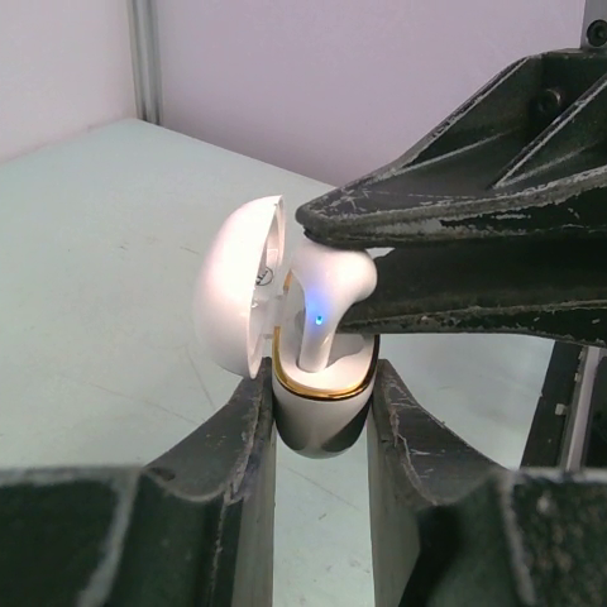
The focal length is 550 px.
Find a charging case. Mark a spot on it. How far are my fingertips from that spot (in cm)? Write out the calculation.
Where the fingertips would meet: pixel (330, 369), depth ≈ 14.9 cm
Charging case: pixel (247, 304), depth ≈ 10.4 cm
Forward = object depth − fingertip depth = 10.4 − 14.9 = -4.5 cm
Right of the fingertips ≈ -1.5 cm
Down from the fingertips ≈ -1.8 cm
Total distance = √(forward² + right² + down²) = √((-4.5)² + (-1.5)² + (-1.8)²) = 5.1 cm
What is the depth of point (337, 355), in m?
0.113
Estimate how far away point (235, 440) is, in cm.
9.0
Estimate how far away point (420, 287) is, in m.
0.109
